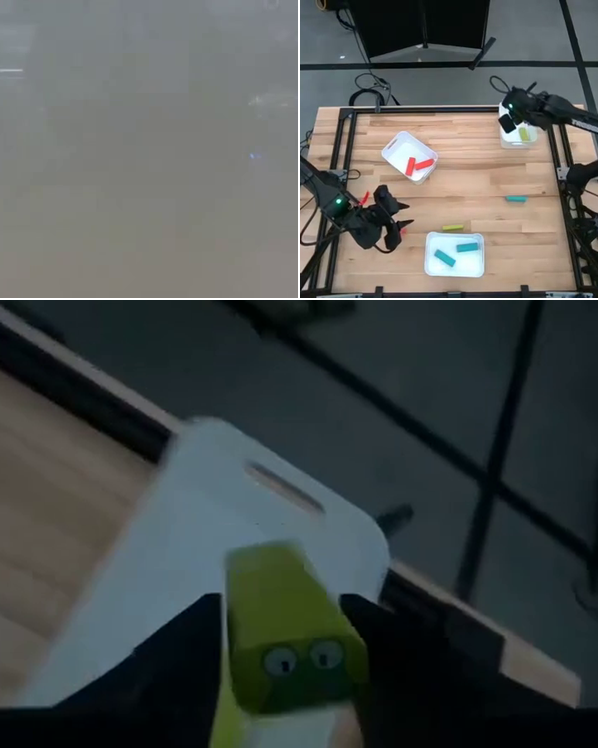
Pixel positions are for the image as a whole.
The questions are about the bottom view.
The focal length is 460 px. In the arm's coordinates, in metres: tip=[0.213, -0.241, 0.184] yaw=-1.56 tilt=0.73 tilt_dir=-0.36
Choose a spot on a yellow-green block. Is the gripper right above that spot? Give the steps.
Yellow-green block: at (281, 635)
Where the gripper would land: (284, 611)
Error right in the image ≈ -0.011 m
Error up in the image ≈ -0.008 m
Image right, in the arm's axes = (cos(yaw), sin(yaw)) = (cos(-1.56), sin(-1.56)) = (0.011, -1.000)
Image up, in the arm's axes = (-sin(yaw), cos(yaw)) = (1.000, 0.011)
Move = error right · image right + error up · image up = -0.011 · (0.011, -1.000) + (-0.008) · (1.000, 0.011) = (-0.008, 0.011) m
Goal = tip + move = (0.213, -0.241) + (-0.008, 0.011) = (0.205, -0.230) m
Length of the move = √((-0.008)² + 0.011²) = 0.014 m
Lined up (within 0.02 m)? 0.014 < 0.02, so yes
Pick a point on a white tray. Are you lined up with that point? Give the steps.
White tray: at (206, 518)
Where the gripper would land: (284, 611)
Error right in the image ≈ 0.016 m (measured parallel to the ground, though from here the point appears left of the landing spot)
Error up in the image ≈ 0.075 m
Image right, in the arm's axes = (cos(yaw), sin(yaw)) = (cos(-1.56), sin(-1.56)) = (0.011, -1.000)
Image up, in the arm's axes = (-sin(yaw), cos(yaw)) = (1.000, 0.011)
Move = error right · image right + error up · image up = 0.016 · (0.011, -1.000) + 0.075 · (1.000, 0.011) = (0.075, -0.015) m
Goal = tip + move = (0.213, -0.241) + (0.075, -0.015) = (0.288, -0.256) m
Length of the move = √(0.075² + (-0.015)²) = 0.076 m
Lined up (within 0.02 m)? 0.076 ≥ 0.02, so no
